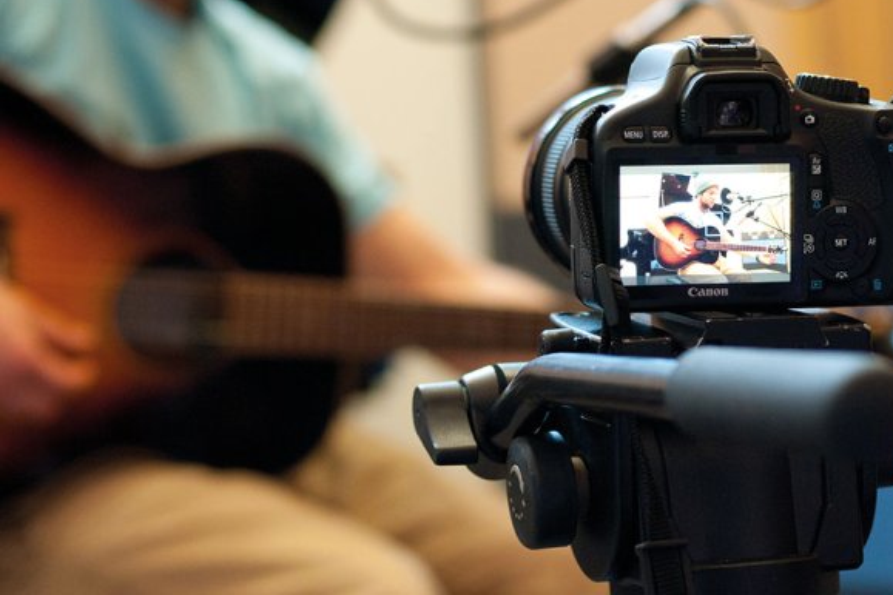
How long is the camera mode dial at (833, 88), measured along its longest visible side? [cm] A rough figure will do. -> Roughly 3 cm.
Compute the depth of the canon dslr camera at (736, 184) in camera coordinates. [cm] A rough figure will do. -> Roughly 82 cm.
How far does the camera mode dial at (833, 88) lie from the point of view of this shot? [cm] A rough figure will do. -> Roughly 85 cm.
